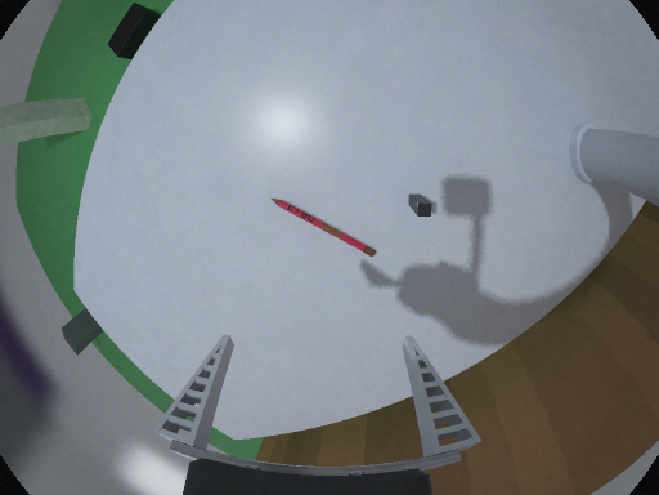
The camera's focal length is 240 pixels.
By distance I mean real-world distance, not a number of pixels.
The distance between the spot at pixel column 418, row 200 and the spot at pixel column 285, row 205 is 0.158 m.
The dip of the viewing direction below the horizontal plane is 66 deg.
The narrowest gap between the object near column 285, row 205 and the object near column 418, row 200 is 0.071 m.
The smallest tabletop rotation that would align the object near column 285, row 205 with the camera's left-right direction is 27 deg.
